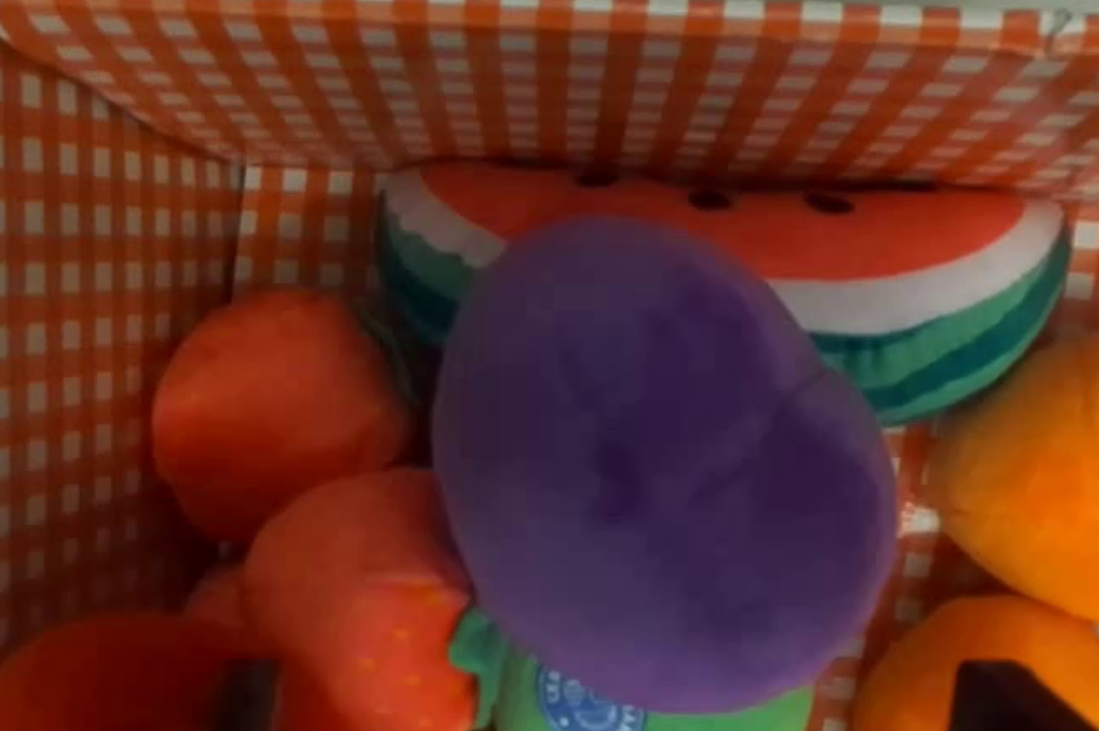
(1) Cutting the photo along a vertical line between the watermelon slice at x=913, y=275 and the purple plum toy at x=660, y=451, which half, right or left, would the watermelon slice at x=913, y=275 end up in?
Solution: right
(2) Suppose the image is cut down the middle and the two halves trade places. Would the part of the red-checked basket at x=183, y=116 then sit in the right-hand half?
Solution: yes
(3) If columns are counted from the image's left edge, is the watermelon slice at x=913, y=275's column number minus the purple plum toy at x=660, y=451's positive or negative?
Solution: positive
